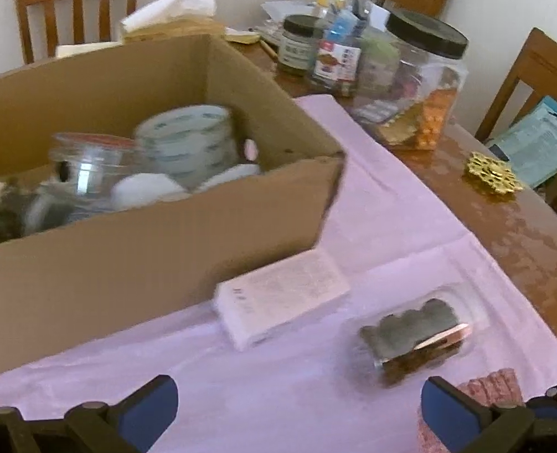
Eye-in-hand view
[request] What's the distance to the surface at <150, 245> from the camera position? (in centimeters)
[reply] It's 20.6cm away.
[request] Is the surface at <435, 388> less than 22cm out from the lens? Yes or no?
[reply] Yes
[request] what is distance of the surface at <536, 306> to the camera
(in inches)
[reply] Estimated at 12.5in.
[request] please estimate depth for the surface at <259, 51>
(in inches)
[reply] It's roughly 24.9in from the lens.
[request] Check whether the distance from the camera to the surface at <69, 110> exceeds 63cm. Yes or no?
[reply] No
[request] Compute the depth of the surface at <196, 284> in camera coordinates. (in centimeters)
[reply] 25.4cm.
